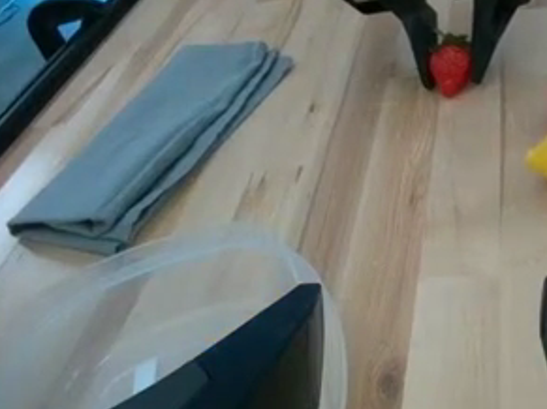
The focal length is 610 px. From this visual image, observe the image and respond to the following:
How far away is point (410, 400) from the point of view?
0.911ft

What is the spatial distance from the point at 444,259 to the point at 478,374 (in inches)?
2.93

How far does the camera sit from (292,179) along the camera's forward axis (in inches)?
16.84

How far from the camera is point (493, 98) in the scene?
1.362 feet

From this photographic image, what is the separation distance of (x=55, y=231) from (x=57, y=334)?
3.57 inches

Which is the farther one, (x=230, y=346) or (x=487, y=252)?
(x=487, y=252)

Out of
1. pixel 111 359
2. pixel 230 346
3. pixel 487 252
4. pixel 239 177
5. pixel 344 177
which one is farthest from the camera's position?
pixel 239 177

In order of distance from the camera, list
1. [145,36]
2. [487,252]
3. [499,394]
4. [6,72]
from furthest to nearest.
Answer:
[6,72] → [145,36] → [487,252] → [499,394]

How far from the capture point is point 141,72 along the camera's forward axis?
0.638 meters

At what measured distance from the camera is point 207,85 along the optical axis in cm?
53.8

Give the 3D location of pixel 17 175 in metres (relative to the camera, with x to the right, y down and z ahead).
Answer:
(-0.215, -0.025, 0.562)

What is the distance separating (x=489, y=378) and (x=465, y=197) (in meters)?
0.123

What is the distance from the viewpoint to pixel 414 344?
29.8 cm

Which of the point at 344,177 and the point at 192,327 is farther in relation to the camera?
the point at 344,177

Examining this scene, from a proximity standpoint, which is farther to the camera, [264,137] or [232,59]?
[232,59]

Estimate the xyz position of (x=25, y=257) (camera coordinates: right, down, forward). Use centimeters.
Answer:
(-17.4, 3.8, 46.8)

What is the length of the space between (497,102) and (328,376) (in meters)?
0.251

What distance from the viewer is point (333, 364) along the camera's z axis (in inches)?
10.33

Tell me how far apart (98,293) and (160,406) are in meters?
0.362

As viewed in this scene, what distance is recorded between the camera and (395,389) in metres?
0.285

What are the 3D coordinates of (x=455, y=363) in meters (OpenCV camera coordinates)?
(0.087, 0.076, 0.282)

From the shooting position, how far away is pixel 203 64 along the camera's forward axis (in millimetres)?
567

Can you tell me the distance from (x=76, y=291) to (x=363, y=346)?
8.15 inches
